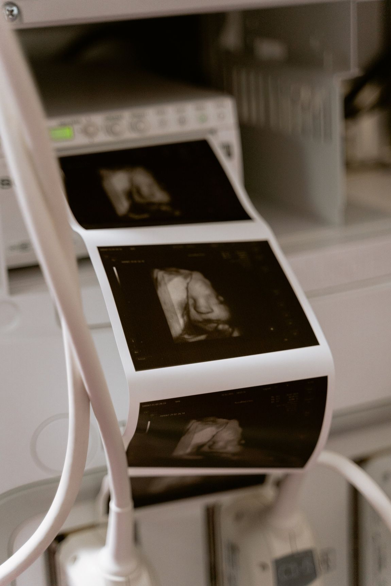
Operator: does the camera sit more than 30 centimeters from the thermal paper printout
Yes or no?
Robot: yes
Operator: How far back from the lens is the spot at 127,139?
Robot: 54.0 centimeters
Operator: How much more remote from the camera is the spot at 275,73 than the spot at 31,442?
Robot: 11.4 centimeters
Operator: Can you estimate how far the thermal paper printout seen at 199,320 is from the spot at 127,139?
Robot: 13.3 centimeters
